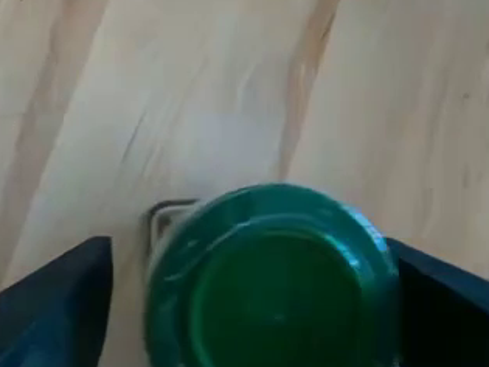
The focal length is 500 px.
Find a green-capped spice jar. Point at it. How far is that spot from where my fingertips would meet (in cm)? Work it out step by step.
Where the fingertips would meet: pixel (245, 255), depth ≈ 10.9 cm
Green-capped spice jar: pixel (272, 286), depth ≈ 8.5 cm
Forward = object depth - fingertip depth = 8.5 - 10.9 = -2.4 cm
Right of the fingertips ≈ 0.2 cm
Down from the fingertips ≈ 0.1 cm
Distance = sqrt(forward^2 + right^2 + down^2) = sqrt((-2.4)^2 + 0.2^2 + 0.1^2) = 2.4 cm
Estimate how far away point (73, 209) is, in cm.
18.3
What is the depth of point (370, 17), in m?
0.207
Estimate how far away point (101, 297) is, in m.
0.095
